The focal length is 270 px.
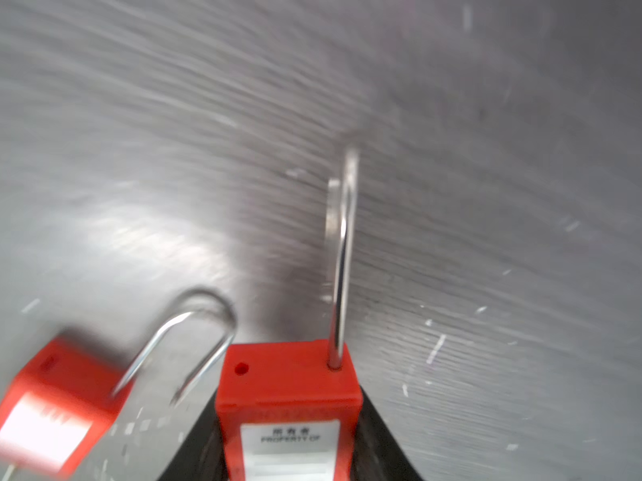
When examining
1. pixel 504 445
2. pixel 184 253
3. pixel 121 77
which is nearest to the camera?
pixel 121 77

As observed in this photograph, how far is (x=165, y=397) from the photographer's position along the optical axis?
0.12 metres

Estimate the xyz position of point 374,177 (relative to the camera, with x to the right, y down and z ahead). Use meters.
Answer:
(0.017, -0.020, 0.093)

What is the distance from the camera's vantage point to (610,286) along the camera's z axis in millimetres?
124

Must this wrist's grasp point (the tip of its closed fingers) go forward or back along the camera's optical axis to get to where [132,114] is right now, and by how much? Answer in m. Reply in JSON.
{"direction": "back", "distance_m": 0.018}

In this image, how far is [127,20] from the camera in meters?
0.07

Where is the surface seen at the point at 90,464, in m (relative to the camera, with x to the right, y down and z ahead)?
(-0.133, 0.121, 0.139)

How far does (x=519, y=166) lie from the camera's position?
0.10 m

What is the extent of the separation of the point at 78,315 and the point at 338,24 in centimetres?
13.7

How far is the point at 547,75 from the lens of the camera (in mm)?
88

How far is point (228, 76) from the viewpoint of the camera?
0.08 m

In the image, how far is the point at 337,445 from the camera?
7.7 centimetres

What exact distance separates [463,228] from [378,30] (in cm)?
6.8

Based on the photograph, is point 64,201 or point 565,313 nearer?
point 64,201

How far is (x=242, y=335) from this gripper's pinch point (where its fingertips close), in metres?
0.03

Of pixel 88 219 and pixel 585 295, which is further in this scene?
pixel 585 295

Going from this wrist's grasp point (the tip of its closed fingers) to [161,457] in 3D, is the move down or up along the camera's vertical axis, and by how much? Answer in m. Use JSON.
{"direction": "down", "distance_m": 0.065}

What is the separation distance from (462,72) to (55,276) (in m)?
0.15

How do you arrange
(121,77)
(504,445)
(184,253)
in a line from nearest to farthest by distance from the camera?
(121,77) → (184,253) → (504,445)

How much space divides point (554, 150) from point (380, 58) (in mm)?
65

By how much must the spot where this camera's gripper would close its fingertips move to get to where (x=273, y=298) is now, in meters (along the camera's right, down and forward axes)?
(-0.008, -0.029, 0.015)

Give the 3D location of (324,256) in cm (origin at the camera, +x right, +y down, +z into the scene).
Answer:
(0.0, 0.6, 10.3)

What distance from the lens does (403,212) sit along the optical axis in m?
0.10

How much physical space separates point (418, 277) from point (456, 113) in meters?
0.06

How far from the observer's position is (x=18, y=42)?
65 millimetres

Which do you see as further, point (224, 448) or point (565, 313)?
point (565, 313)

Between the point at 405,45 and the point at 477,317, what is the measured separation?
0.10 m
